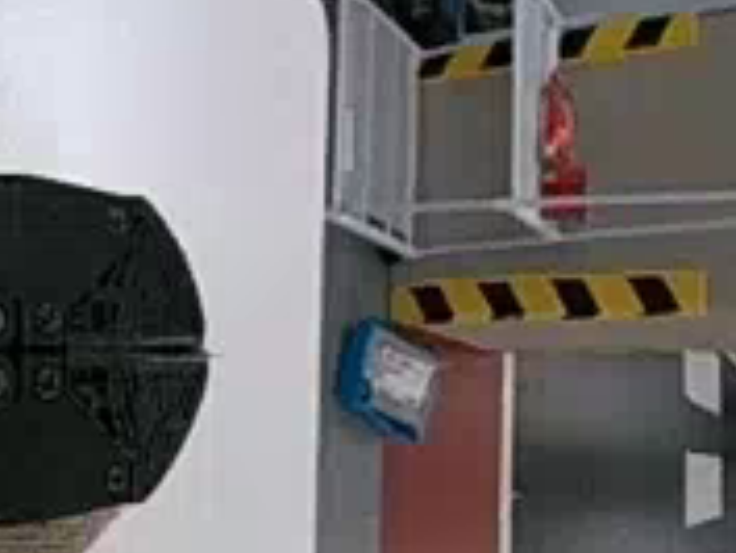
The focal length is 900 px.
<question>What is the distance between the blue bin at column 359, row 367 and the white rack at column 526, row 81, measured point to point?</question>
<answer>Approximately 0.73 meters</answer>
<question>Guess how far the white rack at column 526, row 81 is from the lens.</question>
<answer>Approximately 1.92 meters</answer>
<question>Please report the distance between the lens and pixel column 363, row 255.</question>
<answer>Approximately 2.21 meters</answer>
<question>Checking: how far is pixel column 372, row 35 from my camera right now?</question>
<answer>Approximately 2.19 meters</answer>
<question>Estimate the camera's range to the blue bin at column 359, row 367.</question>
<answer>Approximately 2.07 meters</answer>
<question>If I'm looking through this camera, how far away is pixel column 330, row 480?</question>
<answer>Approximately 2.03 meters</answer>
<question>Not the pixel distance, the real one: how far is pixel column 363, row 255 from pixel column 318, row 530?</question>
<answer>Approximately 0.66 meters</answer>
